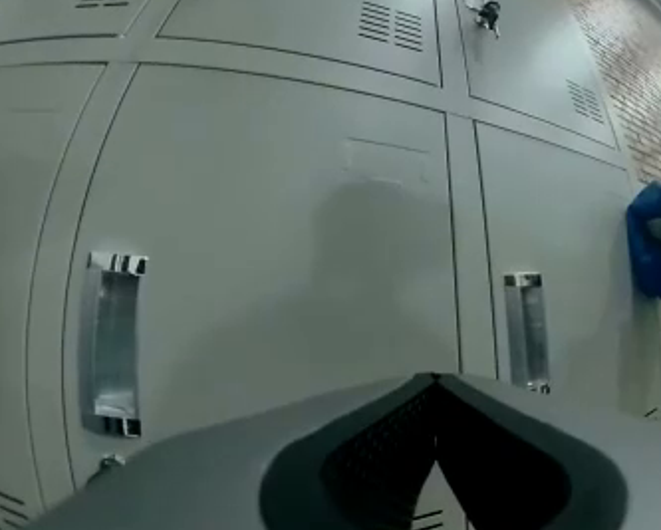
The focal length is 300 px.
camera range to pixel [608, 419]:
0.05 m
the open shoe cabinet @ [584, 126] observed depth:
Open shoe cabinet not visible
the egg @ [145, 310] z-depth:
No egg in this image
